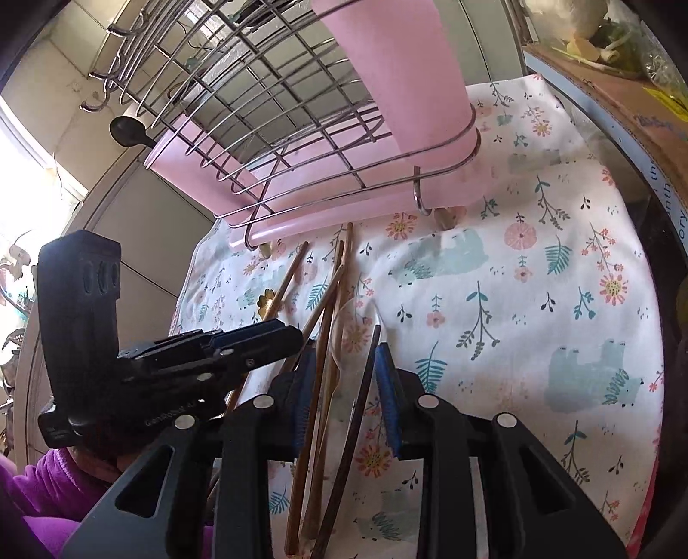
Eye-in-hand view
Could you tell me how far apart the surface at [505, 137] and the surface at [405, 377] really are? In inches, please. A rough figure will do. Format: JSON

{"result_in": 9}

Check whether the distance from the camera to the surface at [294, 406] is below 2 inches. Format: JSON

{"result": false}

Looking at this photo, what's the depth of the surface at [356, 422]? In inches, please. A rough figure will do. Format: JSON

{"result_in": 6}

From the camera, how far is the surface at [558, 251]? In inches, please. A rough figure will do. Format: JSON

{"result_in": 5}

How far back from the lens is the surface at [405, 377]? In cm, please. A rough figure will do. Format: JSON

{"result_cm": 10}

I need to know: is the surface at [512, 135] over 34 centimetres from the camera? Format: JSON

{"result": false}

